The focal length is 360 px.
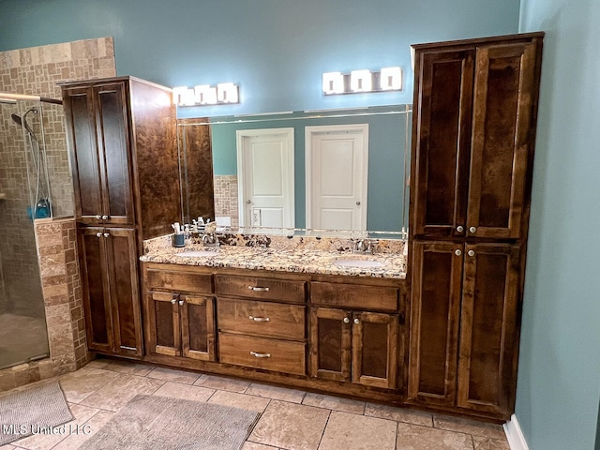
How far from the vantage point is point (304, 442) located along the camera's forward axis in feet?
6.30

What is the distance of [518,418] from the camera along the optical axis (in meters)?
1.85

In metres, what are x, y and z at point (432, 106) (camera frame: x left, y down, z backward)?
(-0.68, -0.61, -1.85)

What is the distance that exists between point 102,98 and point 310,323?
2.04 metres

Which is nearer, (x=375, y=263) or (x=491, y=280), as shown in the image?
(x=491, y=280)

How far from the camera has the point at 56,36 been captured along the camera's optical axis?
3115mm

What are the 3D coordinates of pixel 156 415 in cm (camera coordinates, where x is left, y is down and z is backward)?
(86, 113, -213)

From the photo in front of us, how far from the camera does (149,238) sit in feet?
8.47

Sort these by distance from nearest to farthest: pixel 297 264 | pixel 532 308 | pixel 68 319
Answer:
pixel 532 308 → pixel 297 264 → pixel 68 319

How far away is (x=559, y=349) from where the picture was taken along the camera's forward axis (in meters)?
1.42

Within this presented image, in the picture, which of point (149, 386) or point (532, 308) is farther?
point (149, 386)

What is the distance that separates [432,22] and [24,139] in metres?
3.01

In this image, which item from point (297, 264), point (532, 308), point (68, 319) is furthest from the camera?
point (68, 319)

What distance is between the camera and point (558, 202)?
1.49 meters

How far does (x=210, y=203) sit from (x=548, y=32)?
233 centimetres

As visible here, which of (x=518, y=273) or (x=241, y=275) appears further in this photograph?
(x=241, y=275)

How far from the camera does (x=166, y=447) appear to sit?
1.88 m

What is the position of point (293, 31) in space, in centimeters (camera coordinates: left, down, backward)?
(4, -137, -253)

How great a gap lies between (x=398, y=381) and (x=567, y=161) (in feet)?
4.67

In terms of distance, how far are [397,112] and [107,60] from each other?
8.02ft

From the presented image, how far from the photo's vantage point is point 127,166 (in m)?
2.45

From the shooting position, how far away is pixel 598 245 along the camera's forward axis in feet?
3.82

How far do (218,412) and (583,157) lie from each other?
221 centimetres
